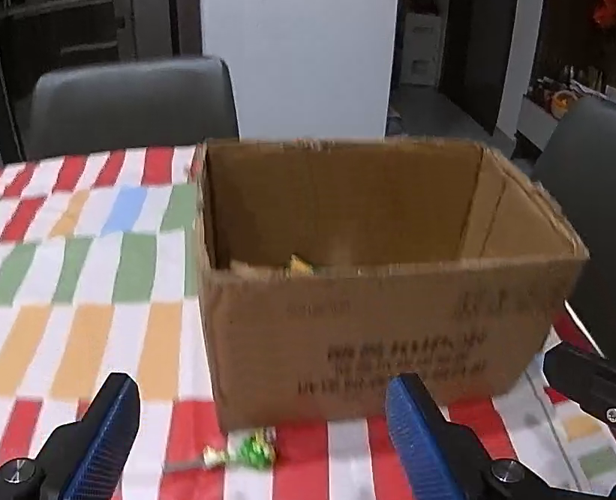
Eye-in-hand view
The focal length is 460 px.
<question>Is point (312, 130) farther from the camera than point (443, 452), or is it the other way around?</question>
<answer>Point (312, 130) is more distant.</answer>
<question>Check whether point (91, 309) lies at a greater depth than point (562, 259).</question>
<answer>yep</answer>
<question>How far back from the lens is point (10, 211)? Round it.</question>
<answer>Depth: 51 centimetres.</answer>
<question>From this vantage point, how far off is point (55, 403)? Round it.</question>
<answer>It's 30 centimetres away.</answer>
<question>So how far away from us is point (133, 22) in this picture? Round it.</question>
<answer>Maybe 137 centimetres.</answer>
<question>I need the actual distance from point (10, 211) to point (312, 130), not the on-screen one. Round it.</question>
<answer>My estimate is 110 centimetres.</answer>
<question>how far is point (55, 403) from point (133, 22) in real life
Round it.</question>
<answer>I get 146 centimetres.</answer>
